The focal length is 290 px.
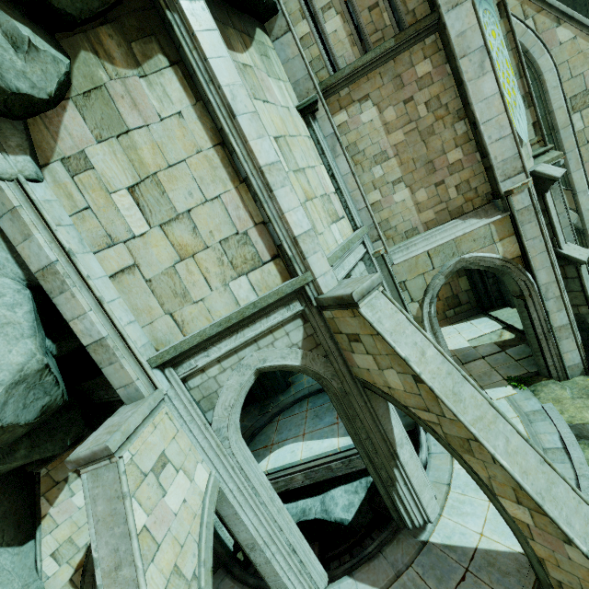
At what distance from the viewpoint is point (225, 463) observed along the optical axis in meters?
6.09

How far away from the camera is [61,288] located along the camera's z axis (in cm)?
488

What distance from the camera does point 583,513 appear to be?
4598 millimetres

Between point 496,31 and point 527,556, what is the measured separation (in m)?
12.2

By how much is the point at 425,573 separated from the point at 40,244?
10.1 meters

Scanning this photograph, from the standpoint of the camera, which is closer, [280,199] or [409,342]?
[409,342]

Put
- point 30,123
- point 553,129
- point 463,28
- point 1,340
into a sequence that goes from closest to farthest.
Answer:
point 1,340, point 30,123, point 463,28, point 553,129

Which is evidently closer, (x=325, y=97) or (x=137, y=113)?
(x=137, y=113)

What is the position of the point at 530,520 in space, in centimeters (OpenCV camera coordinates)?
(387, 371, 483)

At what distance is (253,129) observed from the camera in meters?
5.48

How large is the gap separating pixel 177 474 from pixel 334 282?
15.0ft

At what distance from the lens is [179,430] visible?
18.2ft

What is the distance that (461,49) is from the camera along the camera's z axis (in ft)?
24.6

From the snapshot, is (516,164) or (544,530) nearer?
(544,530)

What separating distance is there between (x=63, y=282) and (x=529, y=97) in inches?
497

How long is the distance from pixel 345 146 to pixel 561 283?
7.64 meters

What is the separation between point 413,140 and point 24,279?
387 inches

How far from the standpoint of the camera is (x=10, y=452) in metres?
5.98

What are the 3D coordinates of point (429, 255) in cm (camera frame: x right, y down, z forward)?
(412, -119, 899)

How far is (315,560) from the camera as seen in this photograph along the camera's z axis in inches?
283

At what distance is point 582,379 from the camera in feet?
30.0

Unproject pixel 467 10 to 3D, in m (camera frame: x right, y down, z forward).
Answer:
(4.28, -7.01, 7.27)

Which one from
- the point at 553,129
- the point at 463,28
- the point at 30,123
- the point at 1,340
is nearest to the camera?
the point at 1,340
